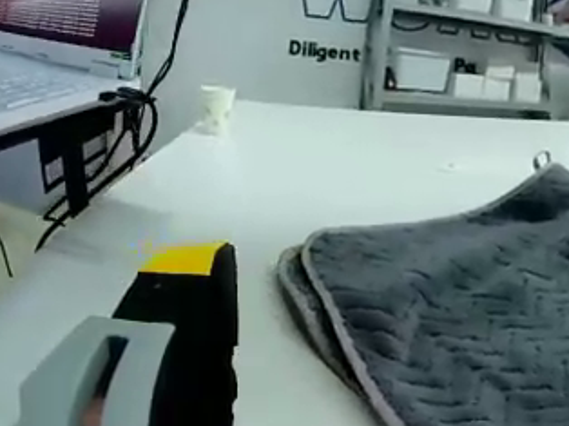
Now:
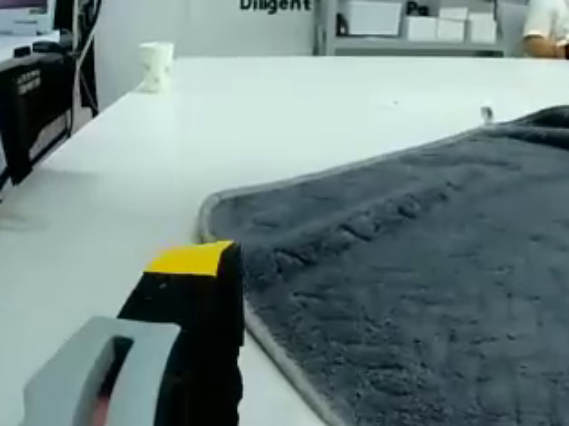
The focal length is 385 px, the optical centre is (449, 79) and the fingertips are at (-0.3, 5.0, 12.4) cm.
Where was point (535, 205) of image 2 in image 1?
out of view
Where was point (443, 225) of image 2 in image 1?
[494, 277]
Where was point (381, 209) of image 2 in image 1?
[442, 262]
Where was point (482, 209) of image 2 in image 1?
[532, 265]
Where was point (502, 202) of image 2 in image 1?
[550, 259]
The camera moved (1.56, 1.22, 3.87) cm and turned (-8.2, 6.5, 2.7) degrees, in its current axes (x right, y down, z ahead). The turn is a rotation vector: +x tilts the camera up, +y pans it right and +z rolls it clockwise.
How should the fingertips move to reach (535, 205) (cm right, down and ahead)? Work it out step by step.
Same point in image 1: out of view, so can't triangulate
Depth by eye ≈ 29.0 cm
Right of the camera ≈ 6.9 cm
Down from the camera ≈ 10.1 cm
From the fingertips = (right, down, depth) − fingertips = (6.9, 10.1, 29.0) − (-0.3, 5.0, 12.4) = (7.2, 5.1, 16.6) cm
Between the fingers? no
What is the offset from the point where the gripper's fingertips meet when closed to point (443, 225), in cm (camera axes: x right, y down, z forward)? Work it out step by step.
Same point in image 1: (494, 277)
Lens distortion: too large to triangulate
Depth by eye ≈ 25.3 cm
Right of the camera ≈ -0.4 cm
Down from the camera ≈ 10.1 cm
From the fingertips = (right, down, depth) − fingertips = (-0.4, 10.1, 25.3) − (-0.3, 5.0, 12.4) = (-0.1, 5.1, 12.9) cm
Between the fingers? no
